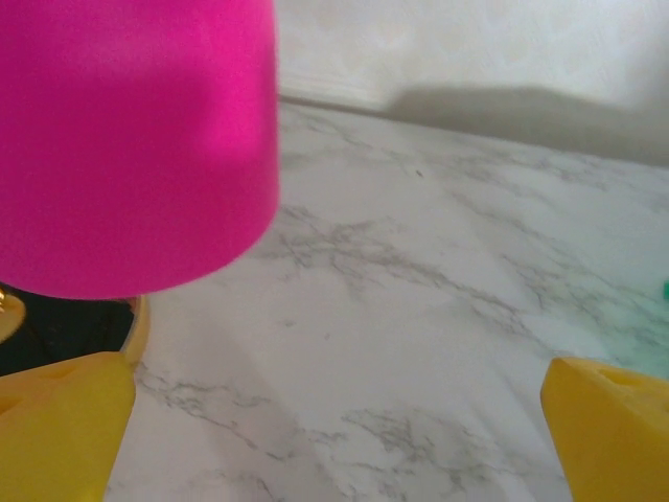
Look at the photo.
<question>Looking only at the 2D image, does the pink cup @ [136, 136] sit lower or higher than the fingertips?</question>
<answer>The pink cup @ [136, 136] is higher in the 2D image.</answer>
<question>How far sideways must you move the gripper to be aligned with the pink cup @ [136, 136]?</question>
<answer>It's 3.7 centimetres left.</answer>
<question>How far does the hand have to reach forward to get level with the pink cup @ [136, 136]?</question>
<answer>0.6 centimetres along the approach axis.</answer>
